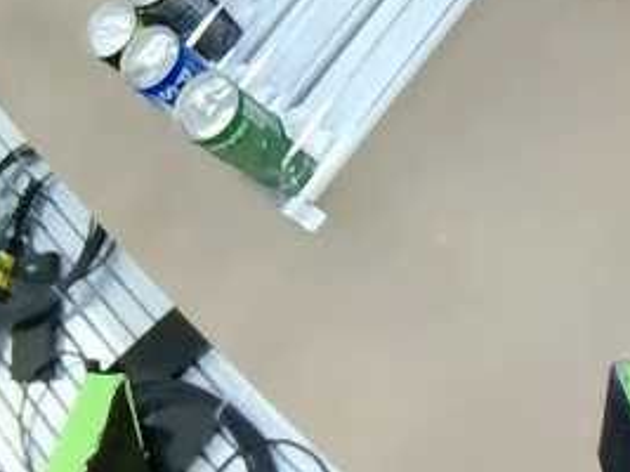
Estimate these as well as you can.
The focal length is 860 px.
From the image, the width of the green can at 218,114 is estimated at 47 mm.
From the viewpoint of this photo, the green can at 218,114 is 582 mm away.
